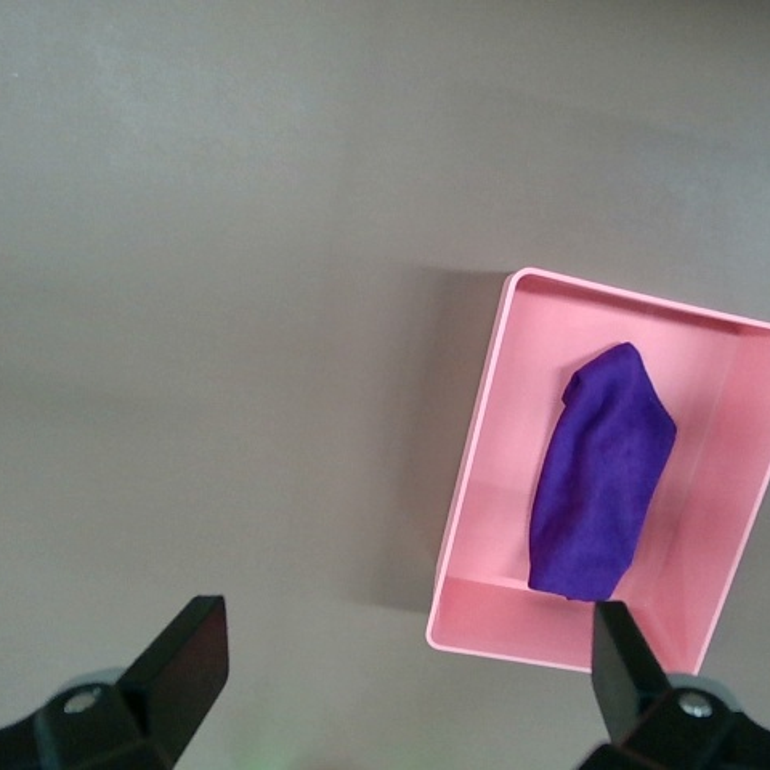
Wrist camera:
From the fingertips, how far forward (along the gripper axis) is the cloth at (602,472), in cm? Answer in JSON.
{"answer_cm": 39.2}

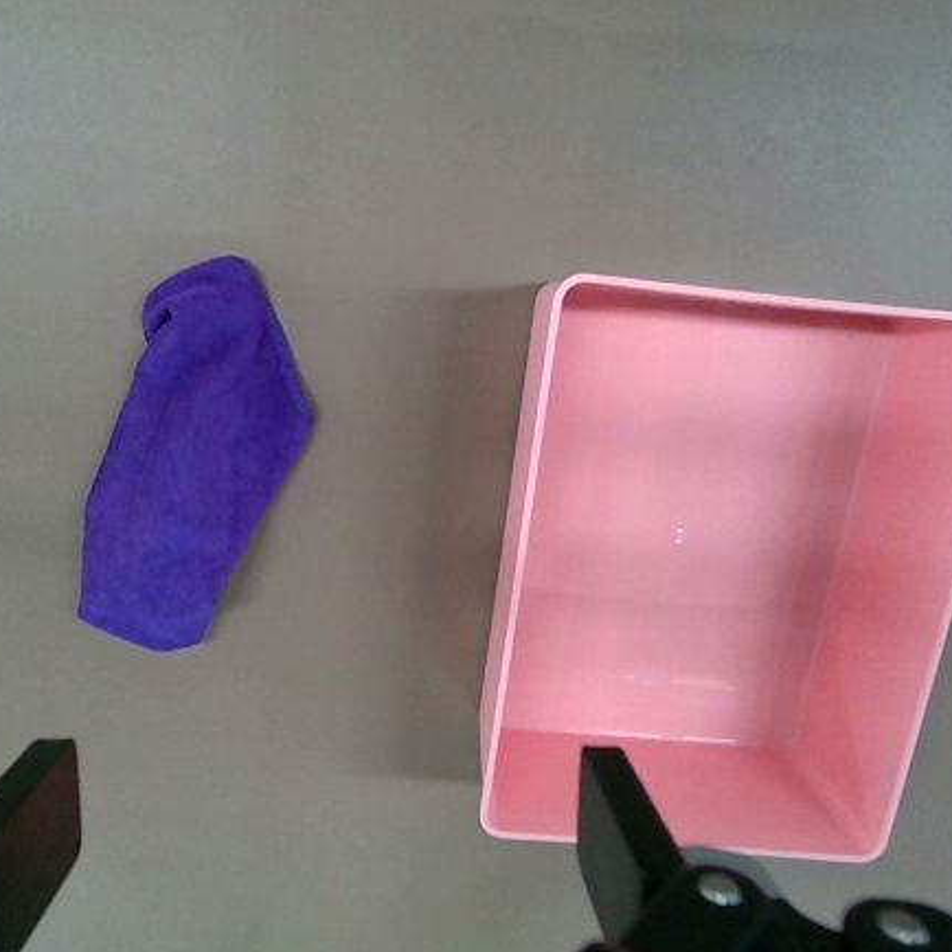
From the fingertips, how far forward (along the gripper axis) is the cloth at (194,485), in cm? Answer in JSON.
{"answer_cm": 35.3}

